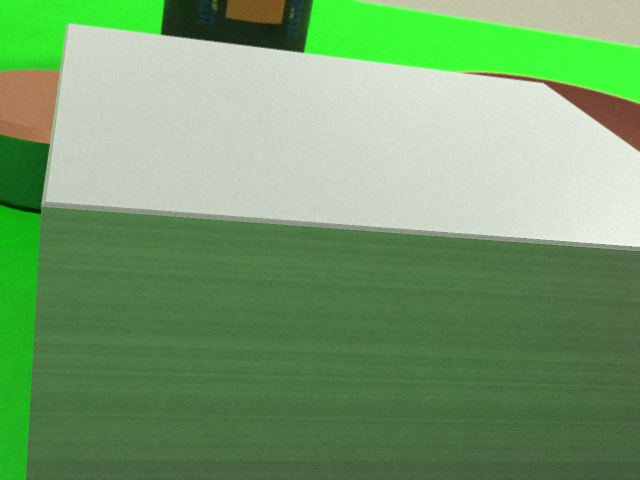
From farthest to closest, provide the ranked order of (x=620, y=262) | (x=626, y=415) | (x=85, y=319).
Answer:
1. (x=626, y=415)
2. (x=620, y=262)
3. (x=85, y=319)

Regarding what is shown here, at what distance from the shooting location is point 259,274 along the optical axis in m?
0.200

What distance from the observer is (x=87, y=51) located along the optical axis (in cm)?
28.4

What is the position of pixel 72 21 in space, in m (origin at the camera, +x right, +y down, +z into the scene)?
(-0.170, -0.150, 0.628)

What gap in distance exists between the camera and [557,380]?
0.760ft

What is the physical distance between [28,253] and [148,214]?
6.08 inches

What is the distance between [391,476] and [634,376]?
6.8 centimetres

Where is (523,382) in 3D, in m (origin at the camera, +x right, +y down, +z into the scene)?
(0.051, 0.036, 0.230)

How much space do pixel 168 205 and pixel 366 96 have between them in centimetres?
12.0

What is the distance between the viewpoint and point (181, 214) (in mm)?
190

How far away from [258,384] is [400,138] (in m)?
0.088

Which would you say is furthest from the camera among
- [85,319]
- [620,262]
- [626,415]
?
[626,415]

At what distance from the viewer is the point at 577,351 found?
22.9 centimetres

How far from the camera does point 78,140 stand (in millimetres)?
216

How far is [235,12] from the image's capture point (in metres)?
0.508

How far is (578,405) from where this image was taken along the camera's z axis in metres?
0.237

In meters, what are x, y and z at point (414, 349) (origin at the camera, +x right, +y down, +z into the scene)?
(0.022, 0.026, 0.218)

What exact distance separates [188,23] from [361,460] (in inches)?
13.76

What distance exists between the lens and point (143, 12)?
69.0 cm

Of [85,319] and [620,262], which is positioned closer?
[85,319]

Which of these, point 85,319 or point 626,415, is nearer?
point 85,319
